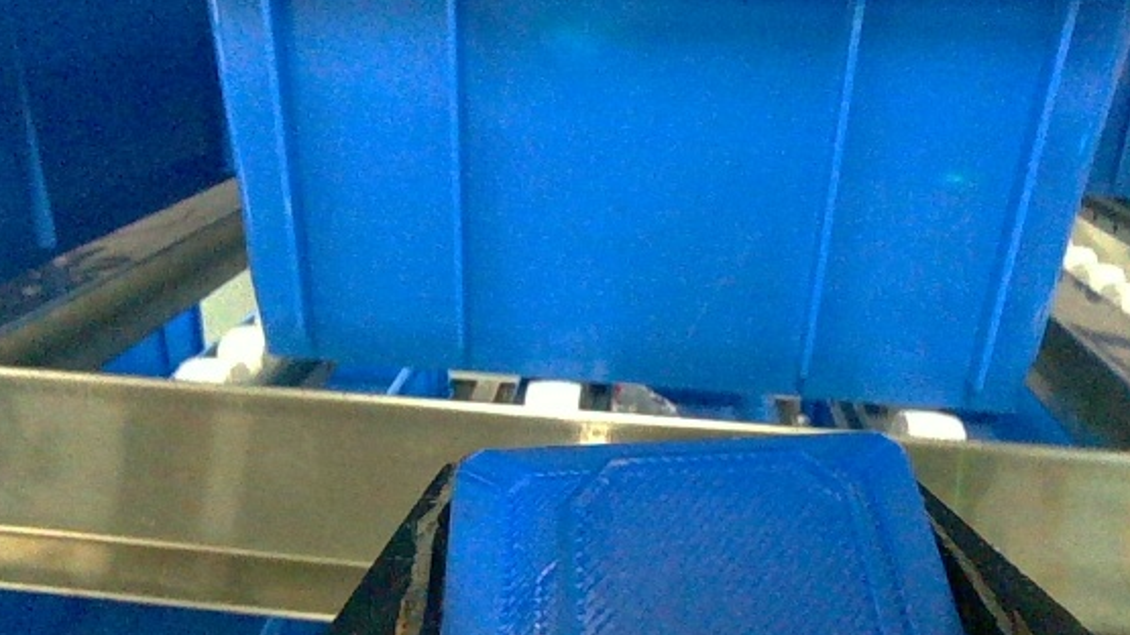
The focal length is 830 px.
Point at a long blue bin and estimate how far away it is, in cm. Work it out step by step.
Location: (660, 226)
Edge pixels: (234, 144), (1084, 179)
Size in the image = √((1084 − 234)² + (179 − 144)²) = 851 px
Actual size ≈ 30.9 cm
Distance from the camera = focal length × actual size ÷ size in the image = 830 × 30.9 ÷ 851 = 30.1 cm
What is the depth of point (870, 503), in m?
0.077
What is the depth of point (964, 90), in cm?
27.8
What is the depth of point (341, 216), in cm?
31.7
